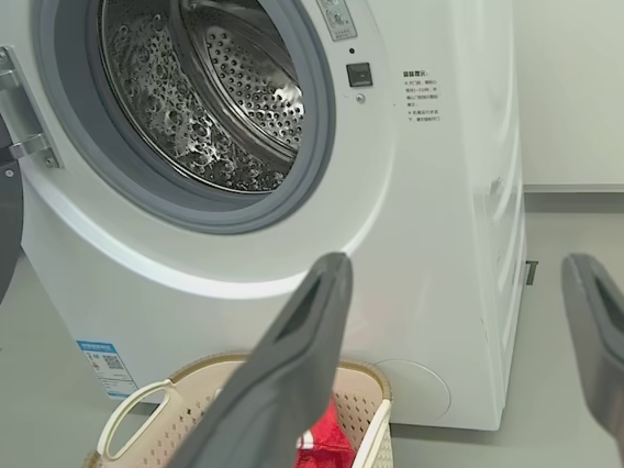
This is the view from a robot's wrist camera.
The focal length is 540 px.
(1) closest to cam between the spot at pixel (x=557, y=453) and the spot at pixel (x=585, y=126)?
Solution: spot at pixel (x=557, y=453)
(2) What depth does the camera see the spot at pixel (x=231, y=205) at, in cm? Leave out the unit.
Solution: 66.3
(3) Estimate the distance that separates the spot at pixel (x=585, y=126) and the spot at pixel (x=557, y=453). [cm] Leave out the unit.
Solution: 66.9
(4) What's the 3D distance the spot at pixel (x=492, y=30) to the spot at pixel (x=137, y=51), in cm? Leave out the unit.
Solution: 41.9
